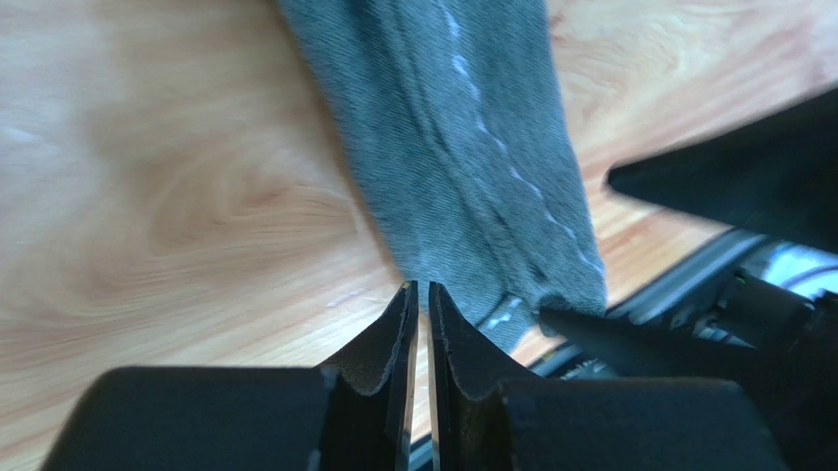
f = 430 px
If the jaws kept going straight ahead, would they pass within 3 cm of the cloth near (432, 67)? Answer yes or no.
No

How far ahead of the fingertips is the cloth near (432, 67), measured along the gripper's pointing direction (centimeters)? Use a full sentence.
Along the tool axis, the cloth near (432, 67) sits beyond the tool tip by 5.7 cm.

